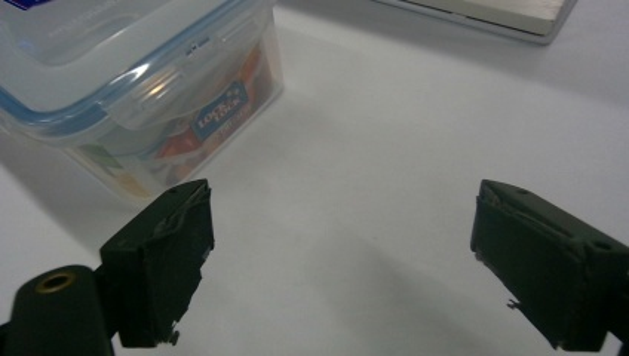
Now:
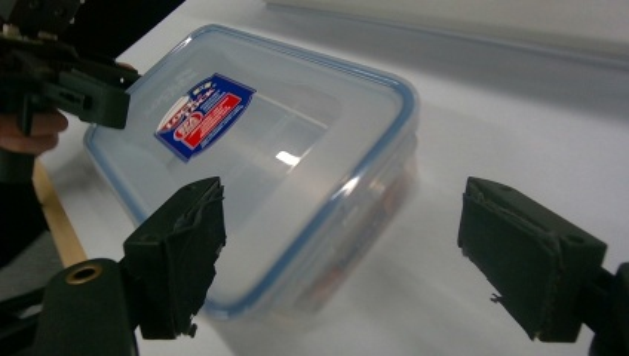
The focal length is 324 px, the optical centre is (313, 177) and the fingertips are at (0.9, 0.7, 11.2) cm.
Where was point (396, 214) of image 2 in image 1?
[260, 108]
